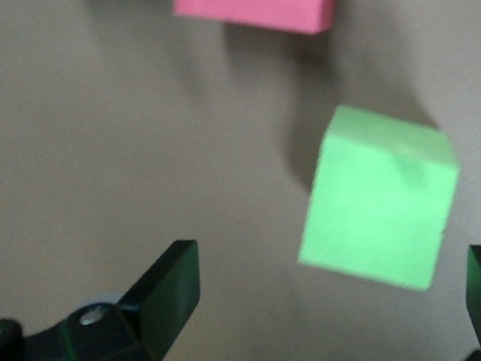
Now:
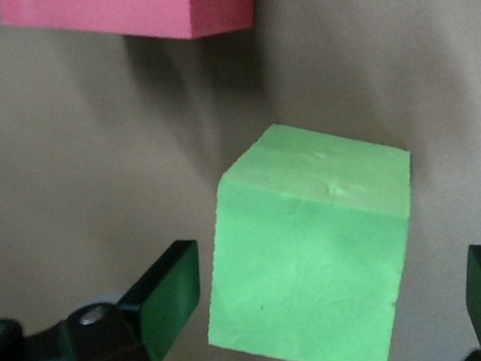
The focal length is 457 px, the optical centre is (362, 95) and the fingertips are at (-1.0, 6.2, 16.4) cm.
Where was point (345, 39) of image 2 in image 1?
[398, 43]
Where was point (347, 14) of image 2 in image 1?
[403, 24]
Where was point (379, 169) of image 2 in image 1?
[428, 140]
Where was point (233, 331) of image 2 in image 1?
[321, 250]
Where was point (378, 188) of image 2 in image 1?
[431, 152]
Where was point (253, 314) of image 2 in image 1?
[338, 238]
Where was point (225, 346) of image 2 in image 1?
[311, 262]
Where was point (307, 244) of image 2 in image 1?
[381, 187]
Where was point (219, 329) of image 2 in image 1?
[310, 249]
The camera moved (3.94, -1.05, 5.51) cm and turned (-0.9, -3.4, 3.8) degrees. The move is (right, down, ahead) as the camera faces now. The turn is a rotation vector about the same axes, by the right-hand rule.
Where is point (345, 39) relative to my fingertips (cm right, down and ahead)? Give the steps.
In image 1: (398, 43)
Lens distortion: small
Corrected for the turn = (398, 43) rotated by (0.9, 3.4, -3.8) degrees = (422, 32)
Disparity in x = 422 - 345 = 77 px
Pixels from centre = 422 - 362 = 60 px
Depth = (focal length * move right - pixels from centre * move ahead) / disparity = (457 * 3.94 - 60 * 5.51) / 77 = (1800.58 - 330.6) / 77 = 1469.98 / 77 = 19.1 cm
Right of the camera = (x - centre x) * depth / focal length = (345 - 362) * 19.1 / 457 = -0.7 cm
Down from the camera = (y - centre y) * depth / focal length = (39 - 95) * 19.1 / 457 = -2.3 cm
From the fingertips = (right, down, depth) - fingertips = (-0.7, -2.3, 19.1) - (-1.0, 6.2, 16.4) = (0.3, -8.5, 2.7) cm
Between the fingers? no
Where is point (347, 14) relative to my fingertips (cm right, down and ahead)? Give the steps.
In image 1: (403, 24)
Lens distortion: small
Corrected for the turn = (403, 24) rotated by (0.9, 3.4, -3.8) degrees = (426, 13)
Disparity in x = 426 - 347 = 79 px
Pixels from centre = 426 - 362 = 64 px
Depth = (focal length * move right - pixels from centre * move ahead) / disparity = (457 * 3.94 - 64 * 5.51) / 79 = (1800.58 - 352.64) / 79 = 1447.94 / 79 = 18.3 cm
Right of the camera = (x - centre x) * depth / focal length = (347 - 362) * 18.3 / 457 = -0.6 cm
Down from the camera = (y - centre y) * depth / focal length = (14 - 95) * 18.3 / 457 = -3.2 cm
From the fingertips = (right, down, depth) - fingertips = (-0.6, -3.2, 18.3) - (-1.0, 6.2, 16.4) = (0.4, -9.4, 1.9) cm
Between the fingers? no
